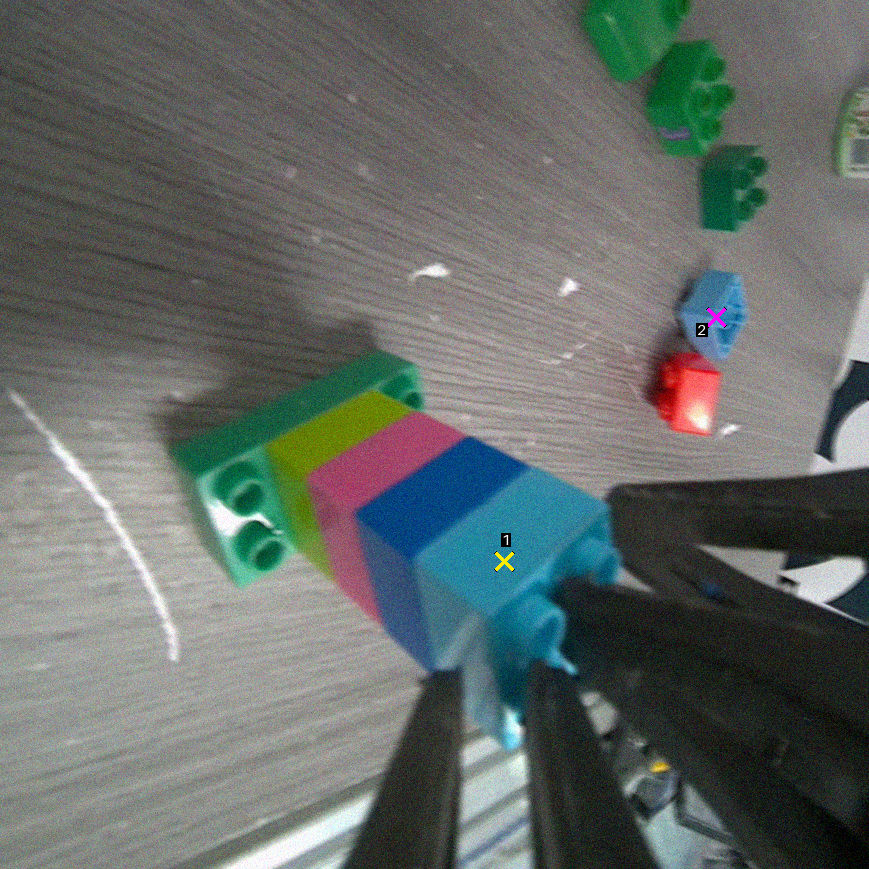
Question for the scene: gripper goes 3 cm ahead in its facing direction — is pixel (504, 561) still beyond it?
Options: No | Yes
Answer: No
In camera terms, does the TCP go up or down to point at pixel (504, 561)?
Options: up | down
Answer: up
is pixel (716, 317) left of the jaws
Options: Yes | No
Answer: No
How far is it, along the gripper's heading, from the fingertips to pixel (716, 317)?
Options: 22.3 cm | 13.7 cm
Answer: 22.3 cm
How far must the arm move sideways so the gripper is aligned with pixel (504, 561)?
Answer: right: 0.3 cm
